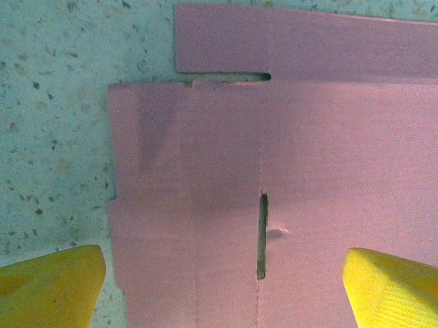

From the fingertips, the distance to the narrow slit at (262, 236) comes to 3.2 cm.
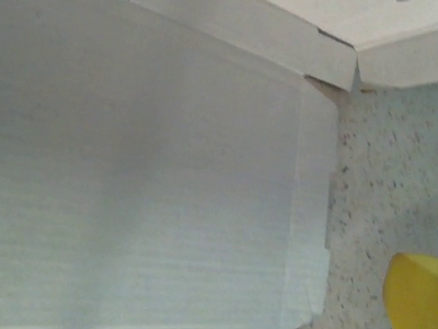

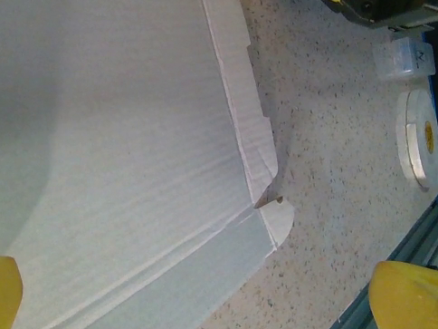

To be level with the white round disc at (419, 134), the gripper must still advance 30.4 cm.
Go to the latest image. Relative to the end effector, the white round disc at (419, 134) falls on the right.
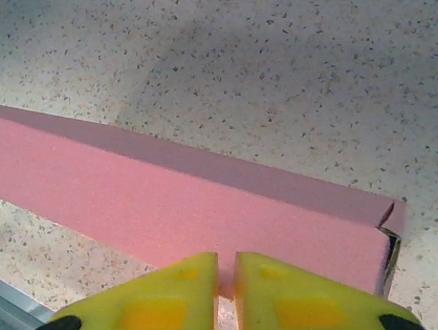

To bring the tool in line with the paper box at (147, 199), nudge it left.
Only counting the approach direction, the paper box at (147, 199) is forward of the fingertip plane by 3.7 cm.
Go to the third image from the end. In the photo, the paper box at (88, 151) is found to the left of the gripper.
